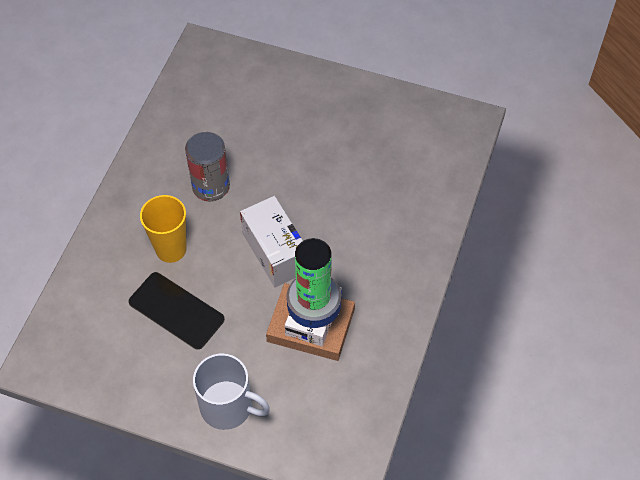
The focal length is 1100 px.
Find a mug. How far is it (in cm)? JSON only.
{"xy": [224, 386], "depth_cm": 173.4}
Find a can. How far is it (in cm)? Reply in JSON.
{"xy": [313, 273], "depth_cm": 159.0}
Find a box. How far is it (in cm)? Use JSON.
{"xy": [271, 239], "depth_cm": 179.2}
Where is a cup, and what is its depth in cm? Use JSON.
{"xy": [165, 220], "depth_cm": 183.8}
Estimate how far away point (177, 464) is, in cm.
231.3
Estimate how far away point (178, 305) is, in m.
1.803
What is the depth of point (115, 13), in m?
2.958
